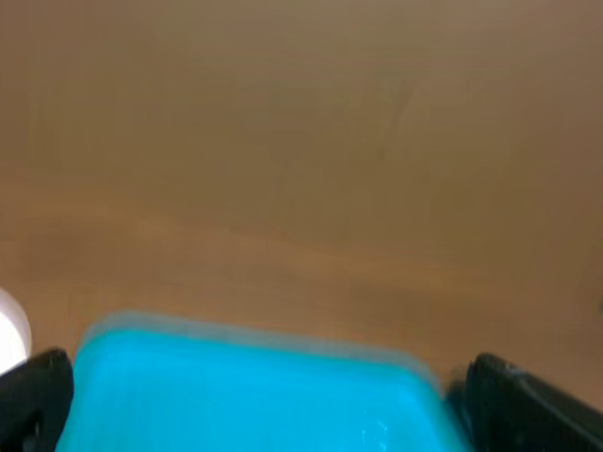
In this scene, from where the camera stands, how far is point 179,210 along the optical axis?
0.573m

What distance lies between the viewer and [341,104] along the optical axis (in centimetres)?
64.5

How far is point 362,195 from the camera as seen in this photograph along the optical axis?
74.7 centimetres

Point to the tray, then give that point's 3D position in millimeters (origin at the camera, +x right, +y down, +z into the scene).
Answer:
(258, 389), at (-43, 162, 398)

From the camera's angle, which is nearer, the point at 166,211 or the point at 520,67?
the point at 166,211

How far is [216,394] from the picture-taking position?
375 mm

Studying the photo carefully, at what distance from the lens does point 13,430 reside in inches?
2.77

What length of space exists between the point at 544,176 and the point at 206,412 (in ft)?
2.386

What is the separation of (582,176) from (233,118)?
2.146 ft

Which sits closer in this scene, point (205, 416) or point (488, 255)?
point (205, 416)

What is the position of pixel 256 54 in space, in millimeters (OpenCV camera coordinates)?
(-65, -246, 581)

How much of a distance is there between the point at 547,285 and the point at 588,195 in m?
0.191

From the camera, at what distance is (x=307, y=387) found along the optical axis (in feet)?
1.391

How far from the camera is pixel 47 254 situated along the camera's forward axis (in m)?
0.422

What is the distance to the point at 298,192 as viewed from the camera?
28.53 inches

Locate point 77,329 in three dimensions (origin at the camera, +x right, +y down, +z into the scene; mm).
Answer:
(-213, 98, 369)

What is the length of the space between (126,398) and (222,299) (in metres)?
0.160

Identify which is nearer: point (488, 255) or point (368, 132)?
point (368, 132)
